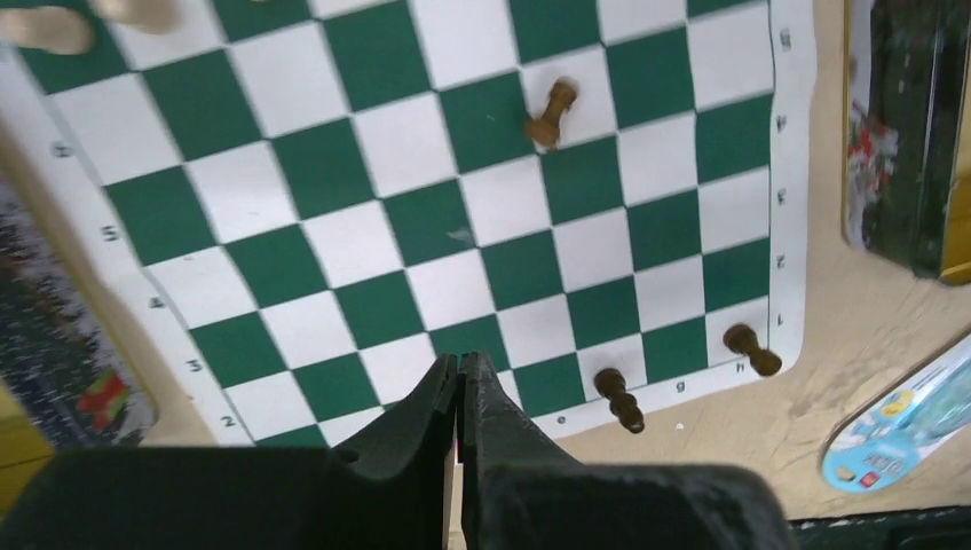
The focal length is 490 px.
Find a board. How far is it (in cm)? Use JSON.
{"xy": [334, 229], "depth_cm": 22.6}
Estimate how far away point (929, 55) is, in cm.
18.5
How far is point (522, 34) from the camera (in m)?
0.20
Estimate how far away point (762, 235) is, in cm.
25.4
